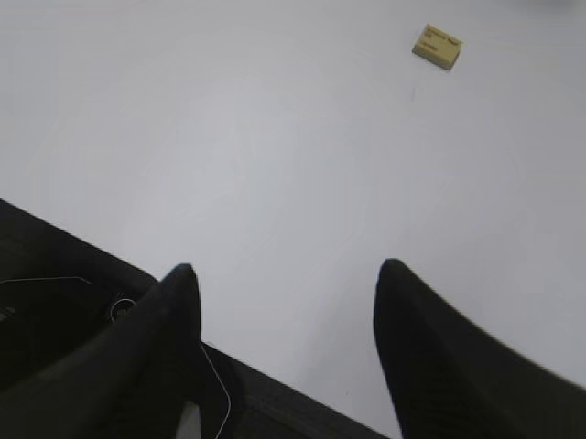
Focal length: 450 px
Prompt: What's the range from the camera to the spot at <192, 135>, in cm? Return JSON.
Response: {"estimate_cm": 33.2}

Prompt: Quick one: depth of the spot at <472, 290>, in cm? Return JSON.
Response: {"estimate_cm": 31.9}

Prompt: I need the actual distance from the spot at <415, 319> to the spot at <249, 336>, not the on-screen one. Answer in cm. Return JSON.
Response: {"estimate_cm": 23.2}

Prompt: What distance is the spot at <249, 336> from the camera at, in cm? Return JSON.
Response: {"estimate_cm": 30.6}

